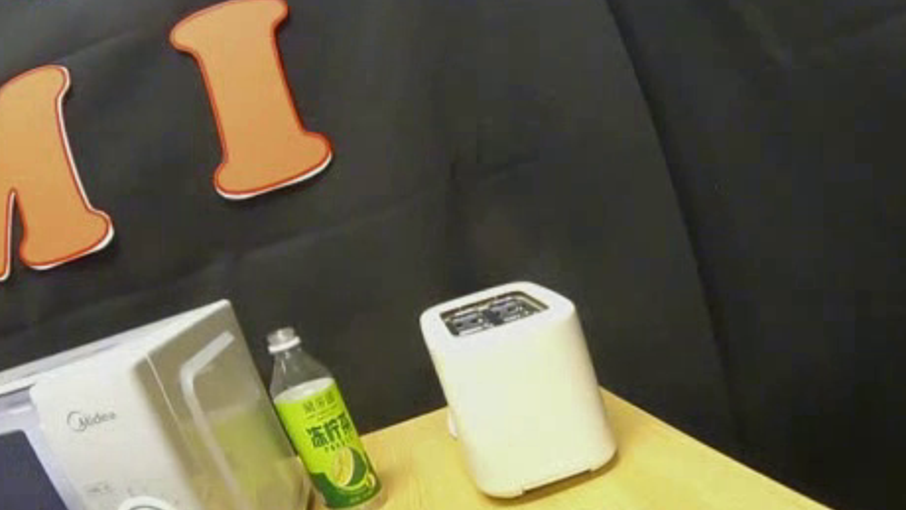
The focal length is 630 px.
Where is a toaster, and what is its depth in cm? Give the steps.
Pixel: (520, 384)
Edge pixels: (447, 410), (594, 366)
Apparent span = sqrt((594 - 447)^2 + (410 - 366)^2) = 153 px
Actual span ≈ 12.6 cm
Depth = focal length * actual span / apparent span = 630 * 12.6 / 153 = 51.9 cm
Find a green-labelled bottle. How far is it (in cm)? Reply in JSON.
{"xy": [329, 428], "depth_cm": 55.2}
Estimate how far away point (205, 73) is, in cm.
77.3
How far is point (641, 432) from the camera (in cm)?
56.2
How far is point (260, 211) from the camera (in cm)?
79.6
